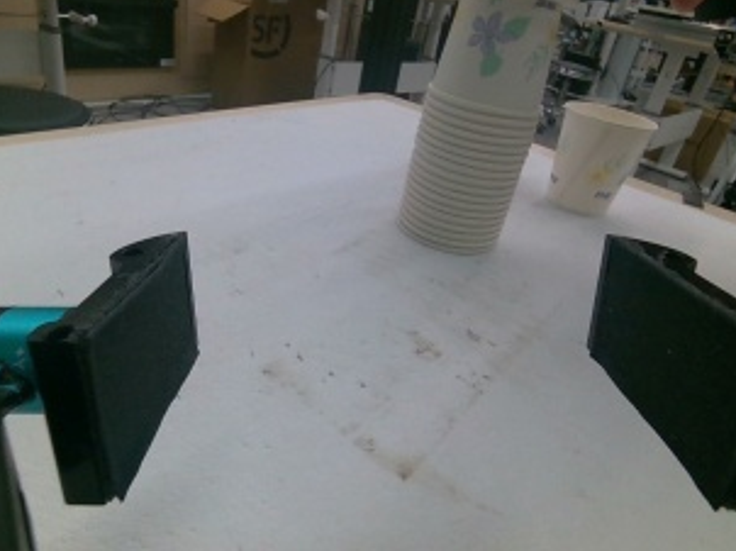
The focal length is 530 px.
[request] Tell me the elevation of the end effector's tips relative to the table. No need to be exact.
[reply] 9 centimeters
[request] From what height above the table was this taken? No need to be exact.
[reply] 15 centimeters
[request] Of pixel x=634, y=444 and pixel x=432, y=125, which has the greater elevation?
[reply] Pixel x=432, y=125
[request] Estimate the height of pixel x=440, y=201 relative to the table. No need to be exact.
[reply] 3 centimeters
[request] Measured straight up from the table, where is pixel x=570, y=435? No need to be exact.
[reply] 0 centimeters
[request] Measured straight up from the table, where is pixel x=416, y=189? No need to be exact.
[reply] 3 centimeters
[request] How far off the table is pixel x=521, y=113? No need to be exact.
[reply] 10 centimeters
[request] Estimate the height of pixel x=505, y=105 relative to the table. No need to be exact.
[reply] 10 centimeters
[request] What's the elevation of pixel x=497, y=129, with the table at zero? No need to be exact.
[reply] 9 centimeters
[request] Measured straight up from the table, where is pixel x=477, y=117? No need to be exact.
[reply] 9 centimeters
